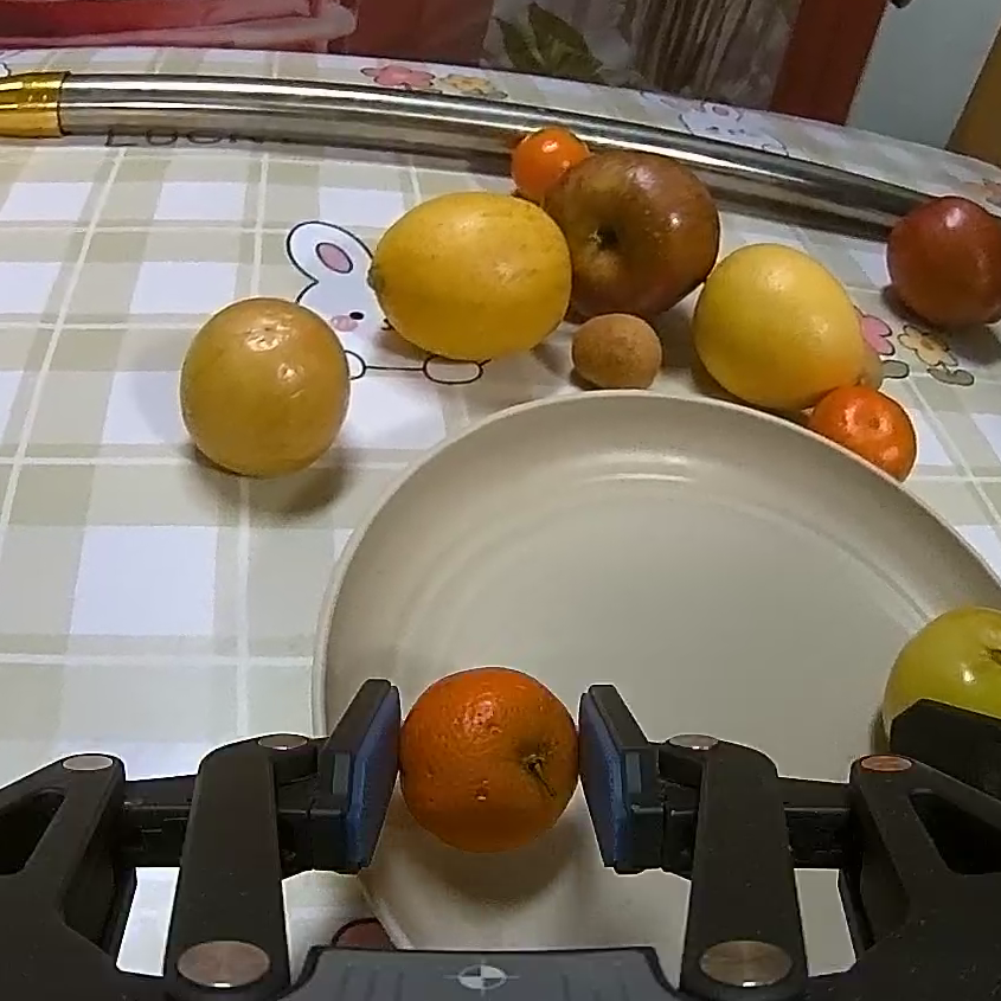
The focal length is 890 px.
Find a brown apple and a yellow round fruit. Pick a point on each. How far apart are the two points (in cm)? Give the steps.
Brown apple: at (641, 225), depth ≈ 28.4 cm
Yellow round fruit: at (470, 278), depth ≈ 25.4 cm
Offset in the image plane ≈ 6.3 cm
Depth offset = 28.4 − 25.4 = 3.0 cm
Straight-line distance = √(offset in the image plane² + depth offset²) = √(6.3² + 3.0²) = 7.0 cm
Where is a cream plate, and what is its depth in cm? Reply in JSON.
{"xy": [680, 551], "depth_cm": 24.0}
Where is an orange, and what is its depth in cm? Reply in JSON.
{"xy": [489, 743], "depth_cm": 13.8}
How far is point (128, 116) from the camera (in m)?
0.349
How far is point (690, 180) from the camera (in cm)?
29.2
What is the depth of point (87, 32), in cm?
58.0
